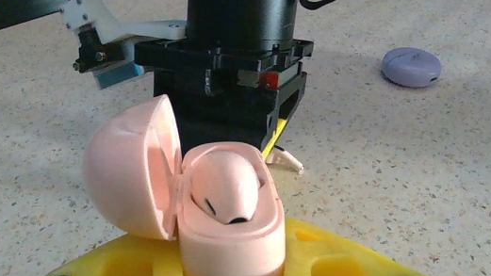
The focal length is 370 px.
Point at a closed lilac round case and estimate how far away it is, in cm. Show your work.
Location: (412, 66)
Endpoints: (382, 63), (441, 71)
Size in pixels = √((441 − 382)² + (71 − 63)²) = 60 px
Physical size ≈ 4.9 cm
Distance = focal length × physical size ÷ size in pixels = 370 × 4.9 ÷ 60 = 30.2 cm
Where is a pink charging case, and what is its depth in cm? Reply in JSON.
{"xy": [234, 256], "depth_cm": 6.0}
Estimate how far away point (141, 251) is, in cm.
6.8
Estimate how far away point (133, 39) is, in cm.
20.6
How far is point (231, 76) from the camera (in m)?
0.16
